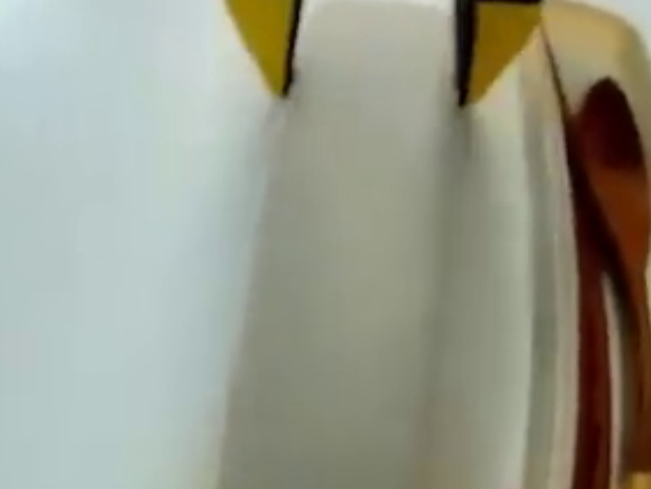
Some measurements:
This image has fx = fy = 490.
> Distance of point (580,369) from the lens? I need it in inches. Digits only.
4.8
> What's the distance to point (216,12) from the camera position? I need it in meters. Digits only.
0.184
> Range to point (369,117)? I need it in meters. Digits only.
0.161
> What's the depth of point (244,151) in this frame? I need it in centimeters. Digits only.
15.6
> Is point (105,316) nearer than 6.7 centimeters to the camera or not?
nope
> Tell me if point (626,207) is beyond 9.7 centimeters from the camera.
yep
